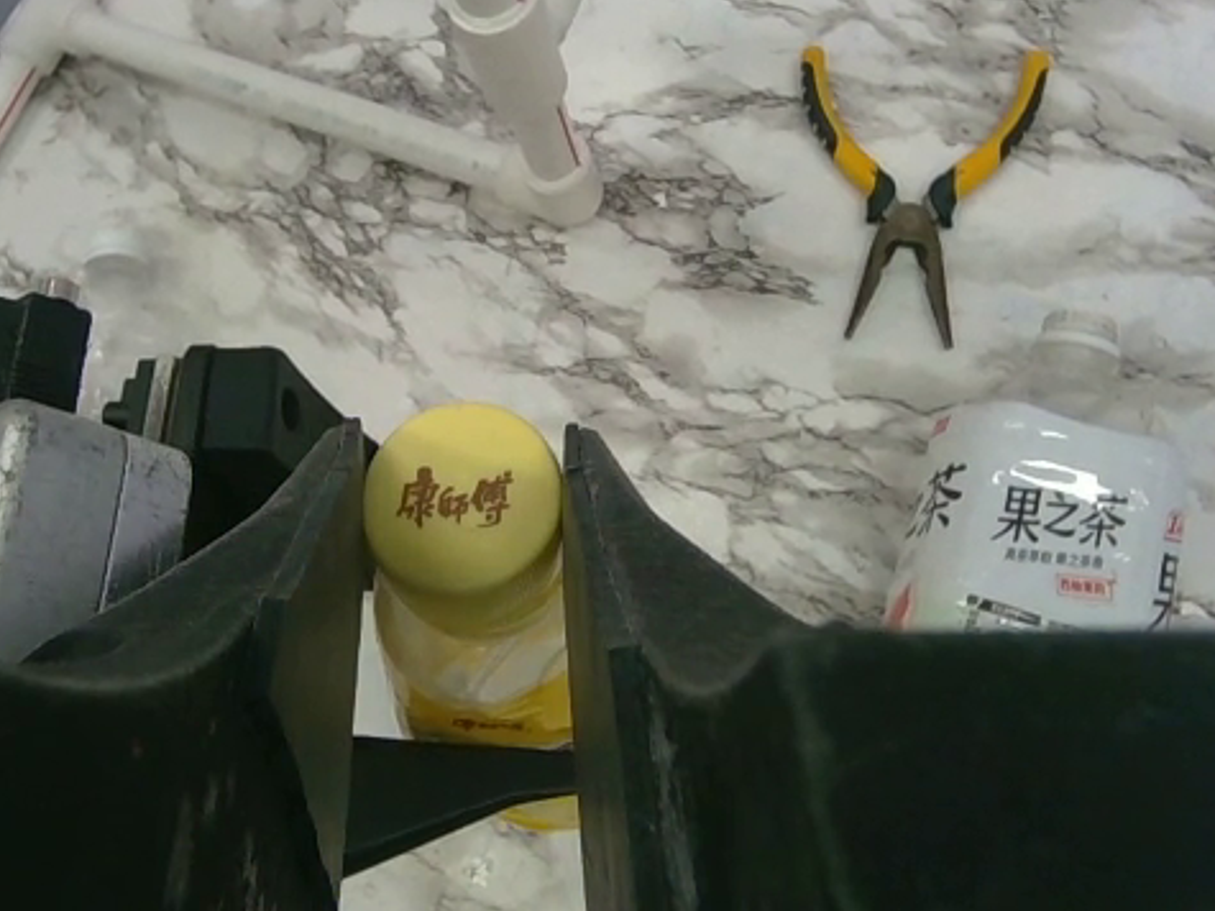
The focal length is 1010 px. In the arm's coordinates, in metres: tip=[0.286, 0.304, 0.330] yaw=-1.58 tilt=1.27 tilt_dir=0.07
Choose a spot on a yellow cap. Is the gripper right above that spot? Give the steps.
Yellow cap: at (461, 505)
Spot straight below the gripper: (475, 456)
Error right in the image ≈ 0.001 m
Error up in the image ≈ -0.010 m
Image right, in the arm's axes = (cos(yaw), sin(yaw)) = (cos(-1.58), sin(-1.58)) = (-0.009, -1.000)
Image up, in the arm's axes = (-sin(yaw), cos(yaw)) = (1.000, -0.009)
Move = error right × image right + error up × image up = 0.001 × (-0.009, -1.000) + (-0.010) × (1.000, -0.009) = (-0.010, -0.001) m
Goal = tip + move = (0.286, 0.304) + (-0.010, -0.001) = (0.276, 0.303) m
Length of the move = √((-0.010)² + (-0.001)²) = 0.010 m
Lined up (within 0.02 m)? 0.010 < 0.02, so yes
